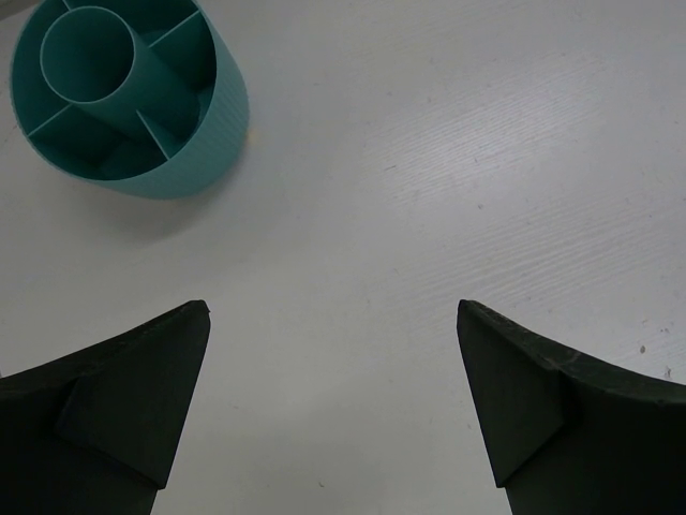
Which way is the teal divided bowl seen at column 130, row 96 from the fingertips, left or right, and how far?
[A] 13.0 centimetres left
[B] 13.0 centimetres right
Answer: A
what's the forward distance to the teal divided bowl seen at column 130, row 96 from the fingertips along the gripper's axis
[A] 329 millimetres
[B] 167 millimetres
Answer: B
